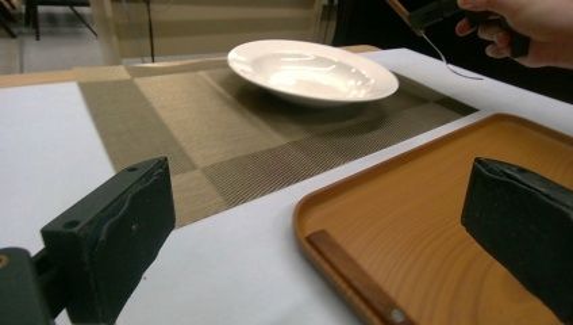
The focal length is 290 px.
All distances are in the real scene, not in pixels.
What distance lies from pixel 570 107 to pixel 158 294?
638 millimetres

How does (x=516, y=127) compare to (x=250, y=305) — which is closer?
(x=250, y=305)

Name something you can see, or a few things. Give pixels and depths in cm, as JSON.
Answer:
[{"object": "white table cover", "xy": [54, 136], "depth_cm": 24.5}]

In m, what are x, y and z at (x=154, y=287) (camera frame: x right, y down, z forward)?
(-0.069, 0.065, 0.152)

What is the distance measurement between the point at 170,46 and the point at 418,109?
1.34 m

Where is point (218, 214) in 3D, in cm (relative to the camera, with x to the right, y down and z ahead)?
(-4.6, 3.5, 19.8)

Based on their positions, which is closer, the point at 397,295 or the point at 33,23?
the point at 397,295

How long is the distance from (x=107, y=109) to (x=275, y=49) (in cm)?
23.9

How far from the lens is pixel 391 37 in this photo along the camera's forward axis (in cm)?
141.1

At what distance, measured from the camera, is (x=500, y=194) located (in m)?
0.08

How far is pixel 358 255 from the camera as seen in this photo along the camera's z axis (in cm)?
18.2

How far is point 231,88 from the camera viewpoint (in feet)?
1.21

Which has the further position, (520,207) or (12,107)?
(12,107)

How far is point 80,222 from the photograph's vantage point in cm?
5.6

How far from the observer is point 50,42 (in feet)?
7.75

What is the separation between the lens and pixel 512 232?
0.07m

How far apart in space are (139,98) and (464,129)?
36.2cm

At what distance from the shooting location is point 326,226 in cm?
19.7
